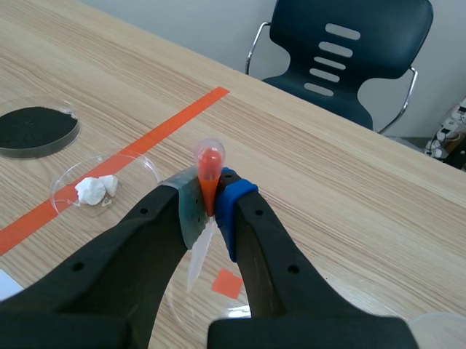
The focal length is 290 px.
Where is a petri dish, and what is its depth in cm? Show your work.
Pixel: (136, 174)
Edge pixels: (64, 222), (136, 154)
Size in the image = √((136 - 64)² + (222 - 154)²) = 99 px
Real size ≈ 9.4 cm
Depth = focal length × real size / size in the image = 290 × 9.4 / 99 = 27.5 cm
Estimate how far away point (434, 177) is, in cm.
35.3
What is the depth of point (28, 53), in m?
0.390
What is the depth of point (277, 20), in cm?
86.4
